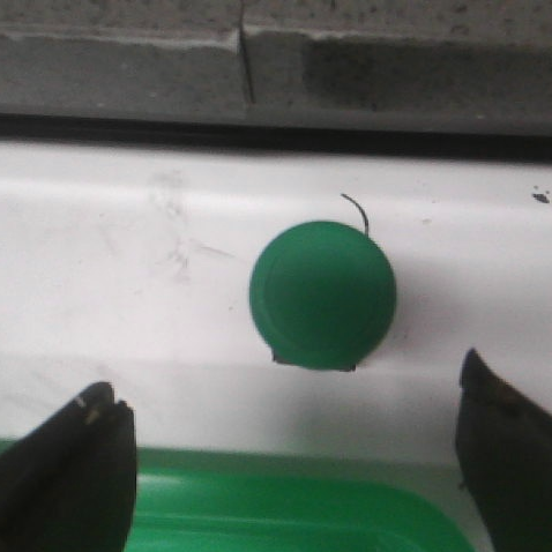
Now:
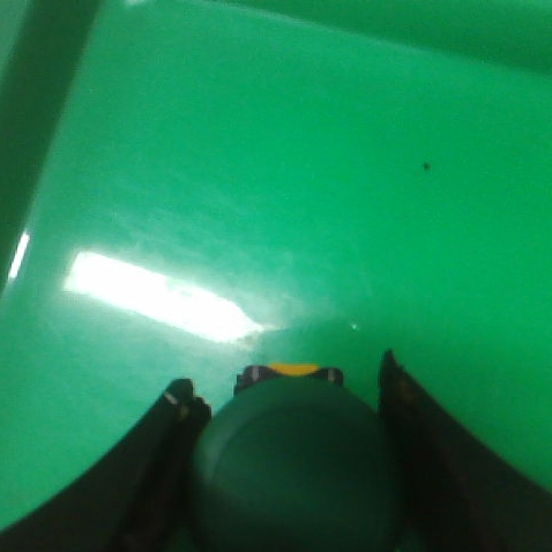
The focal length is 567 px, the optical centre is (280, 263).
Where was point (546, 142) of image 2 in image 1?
out of view
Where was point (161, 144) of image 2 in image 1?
out of view
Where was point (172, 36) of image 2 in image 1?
out of view
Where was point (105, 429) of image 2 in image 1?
out of view
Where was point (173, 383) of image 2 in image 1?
on the gripper
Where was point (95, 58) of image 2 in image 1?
out of view
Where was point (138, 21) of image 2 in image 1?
out of view
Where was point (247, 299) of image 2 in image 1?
out of view
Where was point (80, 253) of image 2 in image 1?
out of view
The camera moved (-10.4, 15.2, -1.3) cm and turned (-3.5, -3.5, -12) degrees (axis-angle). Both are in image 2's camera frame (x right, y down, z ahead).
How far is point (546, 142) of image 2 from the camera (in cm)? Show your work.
Match in image 1: out of view, so can't triangulate
Estimated depth ≈ 21.5 cm
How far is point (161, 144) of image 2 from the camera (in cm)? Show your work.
Match in image 1: out of view, so can't triangulate
Estimated depth ≈ 22.2 cm
